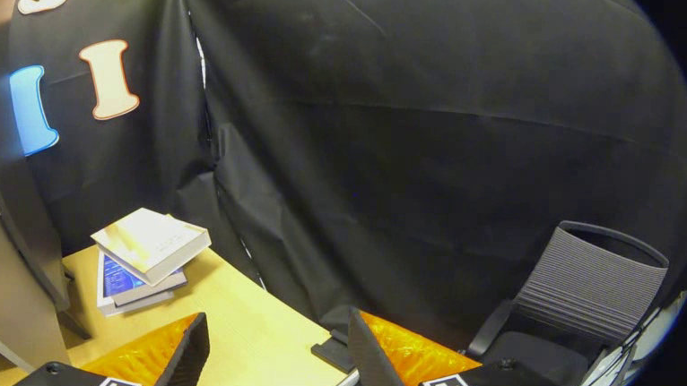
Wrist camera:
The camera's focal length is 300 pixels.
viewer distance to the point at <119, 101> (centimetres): 63.9
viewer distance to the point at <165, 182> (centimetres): 85.6
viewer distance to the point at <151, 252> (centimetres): 42.5
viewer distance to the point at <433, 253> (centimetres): 65.7
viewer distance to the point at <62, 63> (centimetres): 41.6
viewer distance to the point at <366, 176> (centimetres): 68.2
